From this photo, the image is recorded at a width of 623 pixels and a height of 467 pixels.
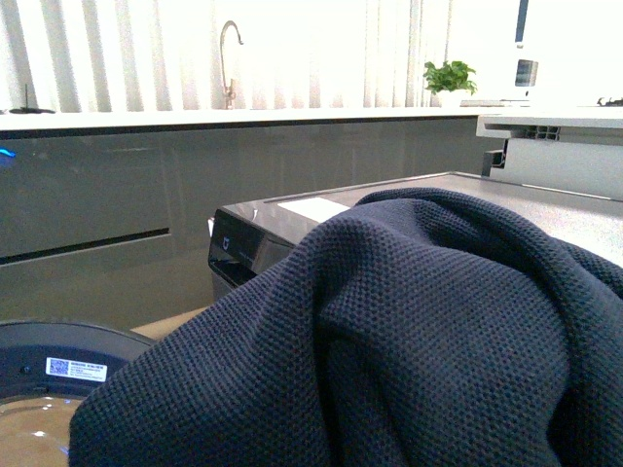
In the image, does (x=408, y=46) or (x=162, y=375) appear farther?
(x=408, y=46)

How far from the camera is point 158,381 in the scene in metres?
0.066

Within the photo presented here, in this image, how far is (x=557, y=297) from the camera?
6.5 centimetres

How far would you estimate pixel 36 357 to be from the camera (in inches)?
17.64

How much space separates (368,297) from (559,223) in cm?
51.6

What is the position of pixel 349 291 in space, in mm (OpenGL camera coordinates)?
(6, -9, -65)

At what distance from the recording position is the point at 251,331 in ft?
0.221

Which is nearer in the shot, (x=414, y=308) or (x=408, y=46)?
(x=414, y=308)

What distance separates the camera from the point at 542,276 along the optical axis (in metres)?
0.067

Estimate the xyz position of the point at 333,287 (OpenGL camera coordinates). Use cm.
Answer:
(0.4, -0.9, -6.8)

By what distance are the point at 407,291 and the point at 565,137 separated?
2.411ft

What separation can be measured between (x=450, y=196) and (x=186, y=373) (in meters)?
0.062

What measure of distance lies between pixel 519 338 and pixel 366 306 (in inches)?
0.98

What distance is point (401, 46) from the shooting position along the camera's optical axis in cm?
238.0

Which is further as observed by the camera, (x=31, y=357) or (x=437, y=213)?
(x=31, y=357)

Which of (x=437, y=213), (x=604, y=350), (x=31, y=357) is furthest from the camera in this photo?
(x=31, y=357)

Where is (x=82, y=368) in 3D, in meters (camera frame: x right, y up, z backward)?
(-0.274, -0.156, -0.459)

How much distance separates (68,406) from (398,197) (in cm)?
52.0

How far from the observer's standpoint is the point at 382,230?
6.7cm

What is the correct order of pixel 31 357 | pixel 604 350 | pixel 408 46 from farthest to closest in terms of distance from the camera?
pixel 408 46, pixel 31 357, pixel 604 350

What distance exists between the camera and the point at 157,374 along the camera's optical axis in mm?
66

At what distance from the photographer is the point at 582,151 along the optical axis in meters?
0.627
